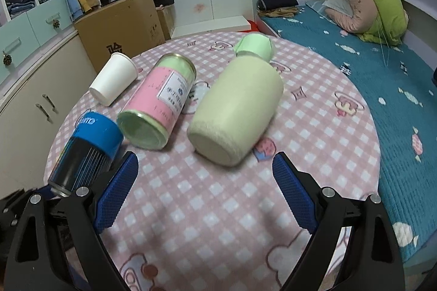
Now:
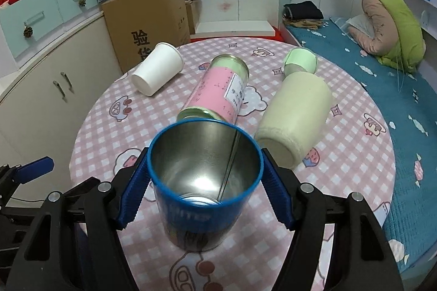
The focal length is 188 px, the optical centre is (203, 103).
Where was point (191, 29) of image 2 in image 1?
[166, 35]
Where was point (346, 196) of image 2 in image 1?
hidden
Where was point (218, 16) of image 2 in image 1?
[193, 18]
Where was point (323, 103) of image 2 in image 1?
[266, 87]
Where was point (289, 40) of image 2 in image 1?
[266, 31]
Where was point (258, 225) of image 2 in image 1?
[201, 228]
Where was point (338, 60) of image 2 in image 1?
[315, 43]
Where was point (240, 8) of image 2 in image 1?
[214, 7]
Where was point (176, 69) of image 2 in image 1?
[131, 76]
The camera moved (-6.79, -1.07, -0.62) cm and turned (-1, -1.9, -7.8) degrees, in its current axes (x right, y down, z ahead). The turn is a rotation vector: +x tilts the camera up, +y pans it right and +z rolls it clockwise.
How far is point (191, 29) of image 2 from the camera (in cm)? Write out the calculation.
Same point in image 1: (166, 35)
Lens distortion: too large to triangulate
Estimated depth ~ 133.8 cm
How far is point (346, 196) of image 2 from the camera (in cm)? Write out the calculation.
Same point in image 1: hidden, so can't triangulate
Estimated depth ~ 15.0 cm
